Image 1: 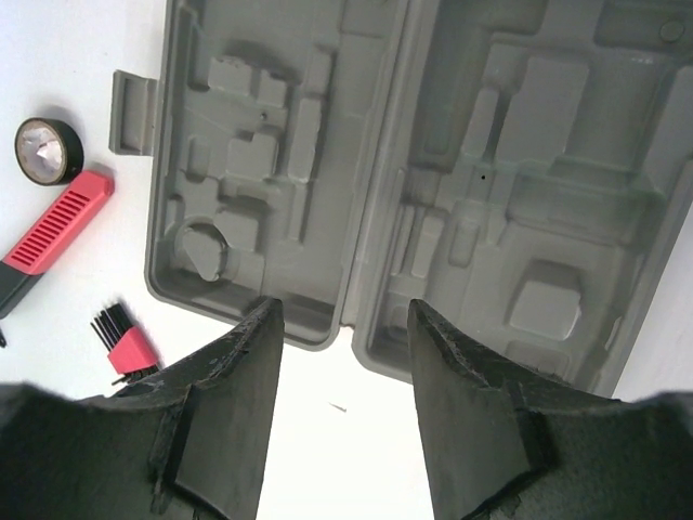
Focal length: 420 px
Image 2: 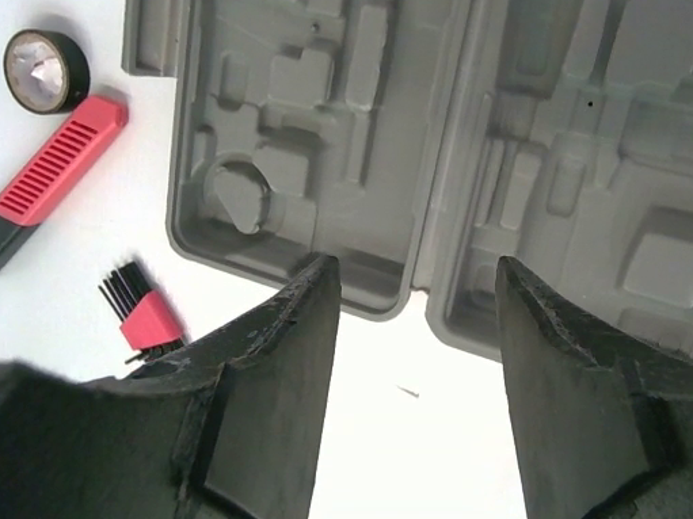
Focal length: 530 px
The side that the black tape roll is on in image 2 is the left.
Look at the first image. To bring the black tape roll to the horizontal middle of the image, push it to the right.
